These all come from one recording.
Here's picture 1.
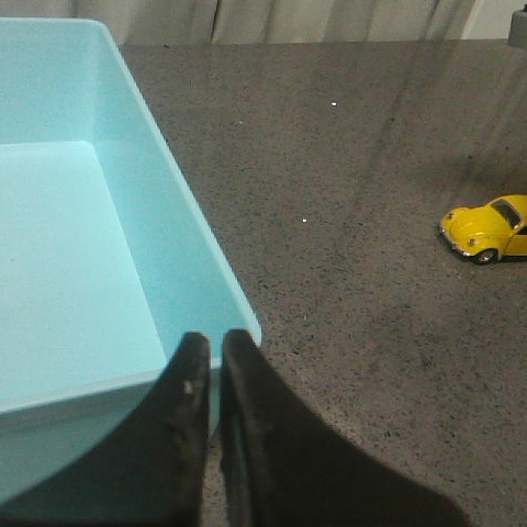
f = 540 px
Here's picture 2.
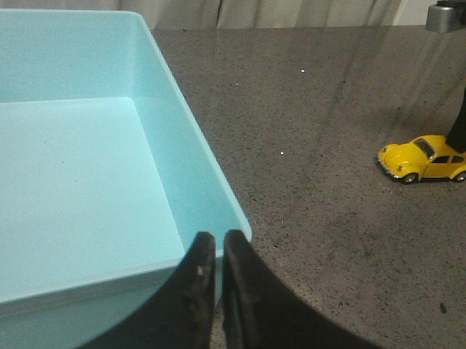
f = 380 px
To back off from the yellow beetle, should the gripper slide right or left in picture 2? left
